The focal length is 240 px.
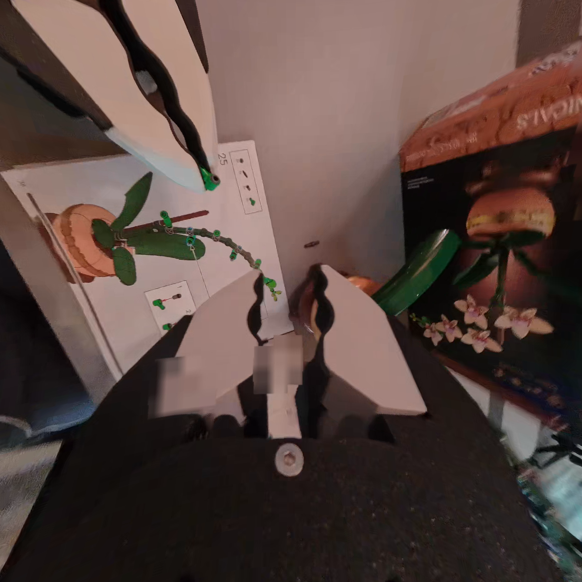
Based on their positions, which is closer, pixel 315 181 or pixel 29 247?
pixel 29 247

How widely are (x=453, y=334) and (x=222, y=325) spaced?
28.9cm

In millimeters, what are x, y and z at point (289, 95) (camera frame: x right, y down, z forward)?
(-1, -180, 226)

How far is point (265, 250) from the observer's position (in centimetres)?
25.1

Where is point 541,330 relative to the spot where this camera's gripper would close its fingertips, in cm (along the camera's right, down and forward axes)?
(20.7, 4.3, 5.8)

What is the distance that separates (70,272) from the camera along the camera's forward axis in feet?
0.650

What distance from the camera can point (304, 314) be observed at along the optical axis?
0.849 feet

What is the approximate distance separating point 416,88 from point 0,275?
51.4 cm

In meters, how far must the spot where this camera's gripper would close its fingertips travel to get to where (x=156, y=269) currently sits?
0.142

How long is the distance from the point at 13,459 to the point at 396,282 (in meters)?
1.336

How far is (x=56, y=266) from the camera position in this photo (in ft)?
0.636

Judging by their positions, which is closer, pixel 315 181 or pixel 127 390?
pixel 127 390

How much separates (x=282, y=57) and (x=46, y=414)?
1.617 ft

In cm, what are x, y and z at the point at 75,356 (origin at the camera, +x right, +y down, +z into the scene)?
(-18.8, 5.7, 21.4)

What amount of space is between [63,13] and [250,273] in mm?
120

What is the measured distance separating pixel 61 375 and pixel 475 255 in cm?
49.8

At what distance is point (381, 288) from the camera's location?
203 millimetres

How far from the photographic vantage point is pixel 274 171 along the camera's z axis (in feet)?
0.774

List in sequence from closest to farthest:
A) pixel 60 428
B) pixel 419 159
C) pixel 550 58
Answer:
pixel 550 58
pixel 419 159
pixel 60 428

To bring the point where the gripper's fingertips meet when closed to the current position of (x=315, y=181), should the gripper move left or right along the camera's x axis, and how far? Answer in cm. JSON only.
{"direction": "right", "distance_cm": 2.7}

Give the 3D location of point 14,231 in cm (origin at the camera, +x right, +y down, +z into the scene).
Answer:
(-20.4, -4.4, 18.0)

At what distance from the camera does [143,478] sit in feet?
0.153

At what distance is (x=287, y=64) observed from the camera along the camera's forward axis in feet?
0.718

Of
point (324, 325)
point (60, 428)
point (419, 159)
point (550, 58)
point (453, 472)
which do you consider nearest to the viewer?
point (453, 472)

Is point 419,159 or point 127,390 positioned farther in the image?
point 419,159

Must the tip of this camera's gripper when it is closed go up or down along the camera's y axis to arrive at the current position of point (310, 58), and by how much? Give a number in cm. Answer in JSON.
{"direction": "up", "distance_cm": 20.3}

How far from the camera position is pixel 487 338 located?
24.4cm
